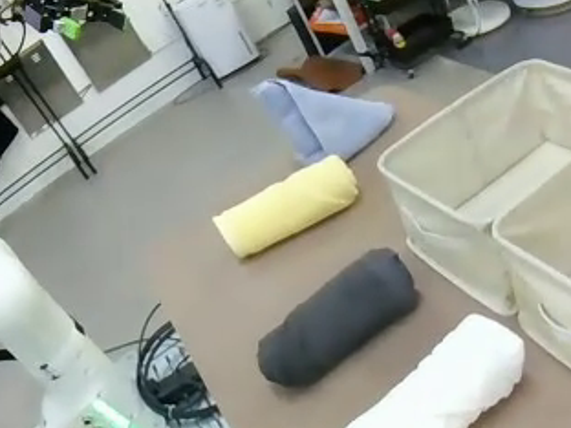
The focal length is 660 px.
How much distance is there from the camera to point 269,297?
36.72 inches

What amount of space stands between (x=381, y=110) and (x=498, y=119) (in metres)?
0.291

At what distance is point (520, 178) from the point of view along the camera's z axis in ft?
2.888

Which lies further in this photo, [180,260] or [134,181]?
[134,181]

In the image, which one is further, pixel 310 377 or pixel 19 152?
pixel 19 152

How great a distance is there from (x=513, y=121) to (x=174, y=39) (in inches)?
144.85

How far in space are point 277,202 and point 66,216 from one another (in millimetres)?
3011

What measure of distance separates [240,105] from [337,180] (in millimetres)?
2921

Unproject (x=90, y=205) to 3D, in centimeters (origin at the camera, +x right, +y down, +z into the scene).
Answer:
(-110.8, -6.1, 368.5)

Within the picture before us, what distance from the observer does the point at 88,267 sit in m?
3.110

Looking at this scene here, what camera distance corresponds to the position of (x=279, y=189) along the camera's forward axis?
989 millimetres

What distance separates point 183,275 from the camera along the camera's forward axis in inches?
42.50

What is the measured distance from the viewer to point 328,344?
74.5 centimetres

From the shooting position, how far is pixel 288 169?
120.6cm

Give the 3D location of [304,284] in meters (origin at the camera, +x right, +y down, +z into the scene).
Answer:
(0.027, 0.098, 0.923)

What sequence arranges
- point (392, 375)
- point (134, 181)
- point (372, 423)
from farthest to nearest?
point (134, 181) → point (392, 375) → point (372, 423)

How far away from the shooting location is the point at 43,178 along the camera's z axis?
4164 millimetres

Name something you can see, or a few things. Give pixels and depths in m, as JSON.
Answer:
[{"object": "white roll", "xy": [425, 412], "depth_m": 0.587}]
